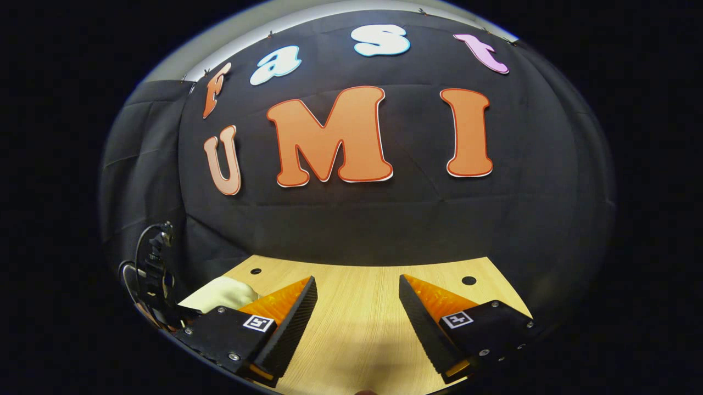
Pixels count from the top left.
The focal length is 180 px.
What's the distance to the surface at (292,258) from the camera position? Relative to the camera, the surface at (292,258) sits at a depth of 66 centimetres.
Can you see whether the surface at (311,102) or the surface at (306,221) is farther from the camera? Of the surface at (311,102) and the surface at (306,221), the more distant from the viewpoint is the surface at (306,221).
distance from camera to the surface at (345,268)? The image puts the surface at (345,268) at a depth of 61 centimetres.
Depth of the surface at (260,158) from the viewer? From the look of it, the surface at (260,158) is 48 centimetres from the camera.
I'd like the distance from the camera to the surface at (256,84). The camera sees the surface at (256,84) at a depth of 42 centimetres.
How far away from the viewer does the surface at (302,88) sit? From where the picture was taken, the surface at (302,88) is about 39 centimetres away.
